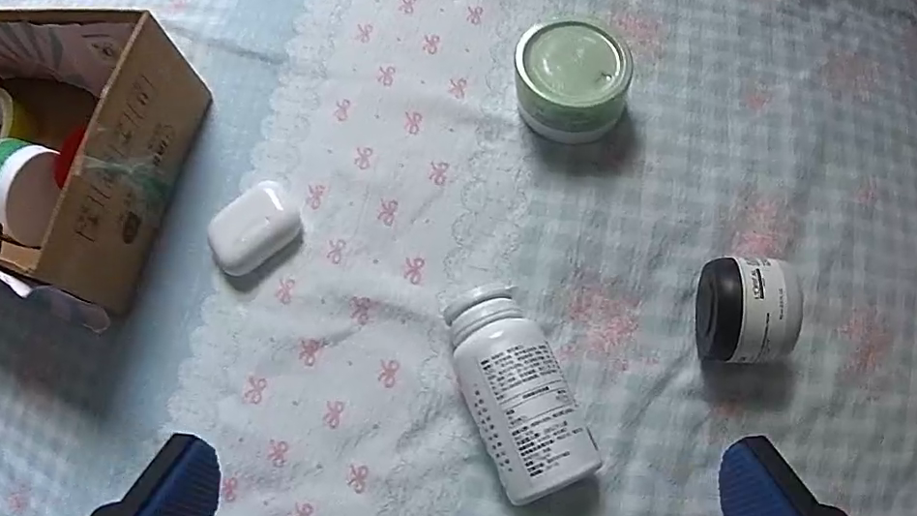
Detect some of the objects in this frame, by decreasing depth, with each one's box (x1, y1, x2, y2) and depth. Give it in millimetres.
1. green round container: [515, 16, 633, 143]; 312 mm
2. white pill bottle: [443, 284, 602, 505]; 265 mm

